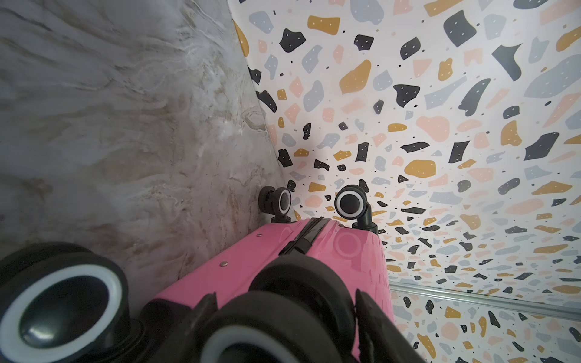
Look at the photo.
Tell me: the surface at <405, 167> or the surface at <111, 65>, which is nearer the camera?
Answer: Should be the surface at <111, 65>.
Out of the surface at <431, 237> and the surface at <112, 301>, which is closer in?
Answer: The surface at <112, 301> is closest.
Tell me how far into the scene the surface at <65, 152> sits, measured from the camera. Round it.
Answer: 14 centimetres, roughly.
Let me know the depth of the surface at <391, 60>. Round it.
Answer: 32 centimetres, roughly.
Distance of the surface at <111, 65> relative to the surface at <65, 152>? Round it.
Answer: ~8 centimetres
